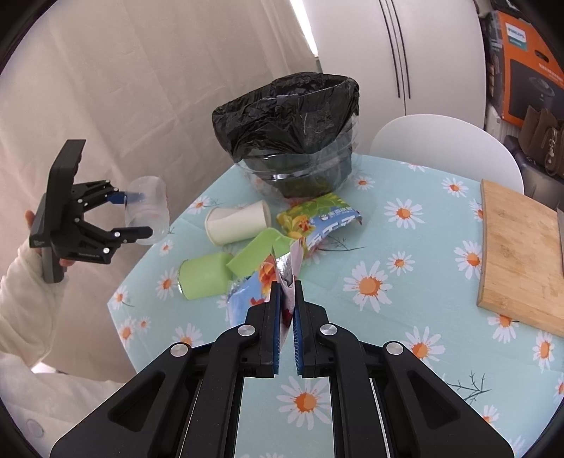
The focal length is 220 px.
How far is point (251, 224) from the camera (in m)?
0.321
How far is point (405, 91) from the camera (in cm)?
85.7
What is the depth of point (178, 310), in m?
0.304
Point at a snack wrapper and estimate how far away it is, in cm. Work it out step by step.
Pixel: (312, 220)
Endpoints: (288, 235), (347, 203)
Span in the image = sqrt((347 - 288)^2 + (235 - 203)^2) = 67 px
Actual span: about 9.6 cm
Distance from the camera = focal length * actual span / span in the image = 220 * 9.6 / 67 = 31.5 cm
